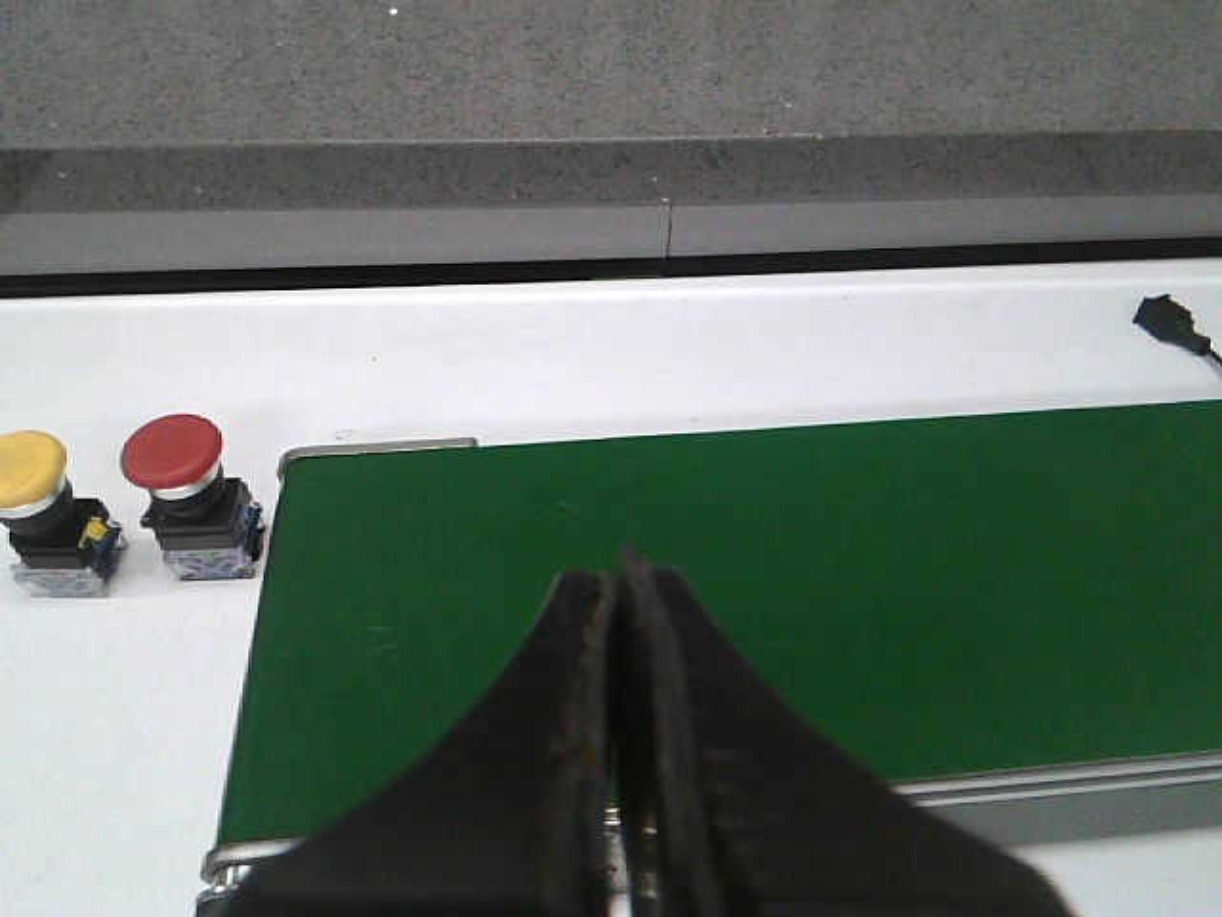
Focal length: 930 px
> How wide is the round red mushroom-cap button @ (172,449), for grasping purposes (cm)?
3.7
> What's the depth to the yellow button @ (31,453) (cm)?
36.8
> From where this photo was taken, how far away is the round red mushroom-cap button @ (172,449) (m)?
0.372
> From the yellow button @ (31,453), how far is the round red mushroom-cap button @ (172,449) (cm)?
5.3
